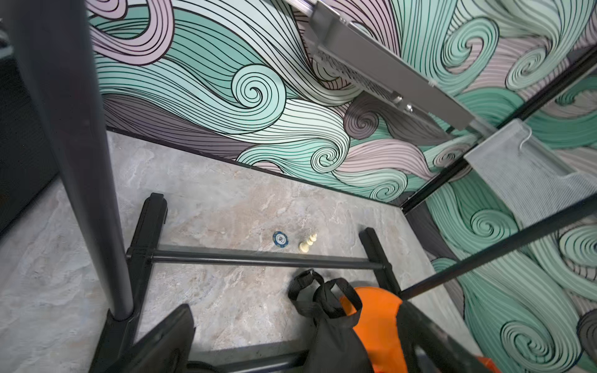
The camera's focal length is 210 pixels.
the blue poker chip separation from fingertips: 42.0cm
